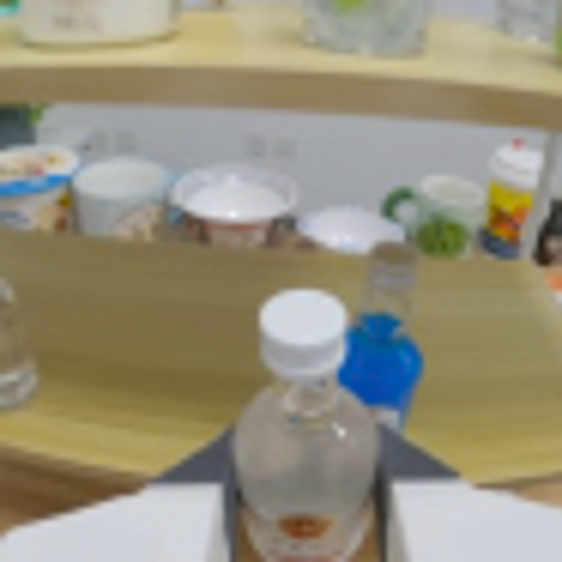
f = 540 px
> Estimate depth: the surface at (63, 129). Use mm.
1470 millimeters.
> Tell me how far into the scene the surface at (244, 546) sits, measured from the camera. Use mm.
341 millimeters.
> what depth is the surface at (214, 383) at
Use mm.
264 millimeters.
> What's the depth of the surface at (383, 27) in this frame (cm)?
12.9 centimeters.
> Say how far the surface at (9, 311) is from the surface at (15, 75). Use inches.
5.0 inches.
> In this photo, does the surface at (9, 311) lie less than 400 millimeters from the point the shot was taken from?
Yes.
